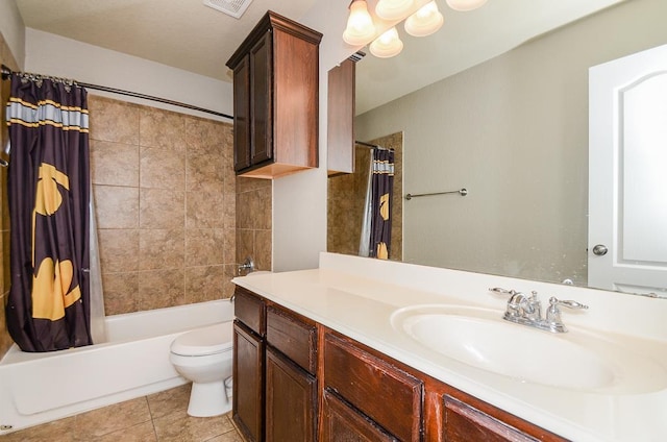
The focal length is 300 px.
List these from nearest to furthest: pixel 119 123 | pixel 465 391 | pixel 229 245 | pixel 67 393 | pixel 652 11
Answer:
pixel 465 391 → pixel 652 11 → pixel 67 393 → pixel 119 123 → pixel 229 245

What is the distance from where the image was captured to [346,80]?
66.9 inches

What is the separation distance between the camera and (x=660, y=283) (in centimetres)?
75

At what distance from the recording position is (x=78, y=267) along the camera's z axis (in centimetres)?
197

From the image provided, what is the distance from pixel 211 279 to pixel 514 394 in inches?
110

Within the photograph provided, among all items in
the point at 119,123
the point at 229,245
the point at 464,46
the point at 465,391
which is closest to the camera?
the point at 465,391

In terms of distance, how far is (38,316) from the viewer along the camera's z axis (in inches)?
71.5

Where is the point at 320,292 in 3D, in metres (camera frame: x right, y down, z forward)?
(-0.05, 0.29, 1.25)

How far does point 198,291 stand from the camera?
2805mm

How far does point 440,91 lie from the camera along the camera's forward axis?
4.11ft

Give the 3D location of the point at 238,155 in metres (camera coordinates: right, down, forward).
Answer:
(-0.67, -0.46, 2.14)

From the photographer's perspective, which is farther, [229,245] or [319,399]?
[229,245]

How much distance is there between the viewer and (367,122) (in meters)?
1.58

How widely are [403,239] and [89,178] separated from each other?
2.11 metres

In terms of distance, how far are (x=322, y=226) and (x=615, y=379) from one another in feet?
4.70

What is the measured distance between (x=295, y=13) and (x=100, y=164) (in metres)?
1.86

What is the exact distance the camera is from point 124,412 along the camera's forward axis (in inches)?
71.5

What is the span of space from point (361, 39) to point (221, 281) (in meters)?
2.41

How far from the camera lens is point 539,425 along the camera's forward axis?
0.47 m

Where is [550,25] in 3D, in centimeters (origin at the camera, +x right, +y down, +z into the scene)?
(68, -61, 95)

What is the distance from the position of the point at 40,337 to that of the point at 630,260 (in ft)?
9.16

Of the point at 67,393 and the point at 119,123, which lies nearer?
the point at 67,393
